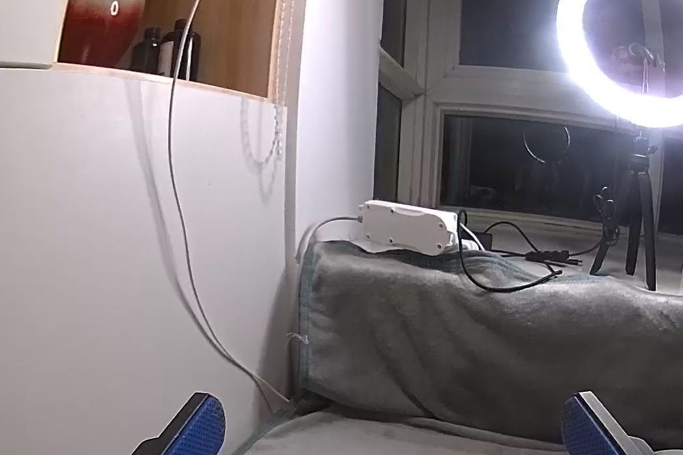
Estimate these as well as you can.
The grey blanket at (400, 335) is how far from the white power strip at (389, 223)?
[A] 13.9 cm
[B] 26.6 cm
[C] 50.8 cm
A
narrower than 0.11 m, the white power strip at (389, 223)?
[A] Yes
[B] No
A
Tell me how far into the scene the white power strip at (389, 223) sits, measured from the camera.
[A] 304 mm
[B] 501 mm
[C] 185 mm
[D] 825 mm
B
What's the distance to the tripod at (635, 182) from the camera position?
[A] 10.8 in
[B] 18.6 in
B
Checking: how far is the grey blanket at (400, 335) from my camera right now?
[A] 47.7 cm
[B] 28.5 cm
A
